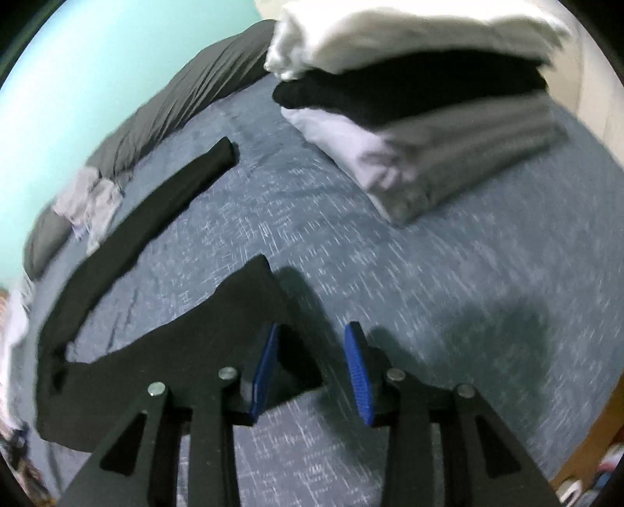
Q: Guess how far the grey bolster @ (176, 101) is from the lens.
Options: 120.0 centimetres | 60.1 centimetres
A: 60.1 centimetres
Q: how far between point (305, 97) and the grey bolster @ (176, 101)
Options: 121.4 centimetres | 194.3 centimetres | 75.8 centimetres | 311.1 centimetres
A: 75.8 centimetres
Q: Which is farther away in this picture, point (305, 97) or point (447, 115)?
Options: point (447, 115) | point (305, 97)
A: point (305, 97)
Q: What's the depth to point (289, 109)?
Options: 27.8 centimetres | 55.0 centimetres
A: 27.8 centimetres
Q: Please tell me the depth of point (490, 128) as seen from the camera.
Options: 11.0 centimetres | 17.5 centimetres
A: 11.0 centimetres
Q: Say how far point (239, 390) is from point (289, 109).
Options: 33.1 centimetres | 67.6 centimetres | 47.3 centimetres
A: 33.1 centimetres
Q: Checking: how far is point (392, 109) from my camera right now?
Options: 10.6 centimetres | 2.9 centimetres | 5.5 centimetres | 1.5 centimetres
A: 10.6 centimetres
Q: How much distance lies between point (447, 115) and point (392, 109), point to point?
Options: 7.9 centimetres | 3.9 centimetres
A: 3.9 centimetres
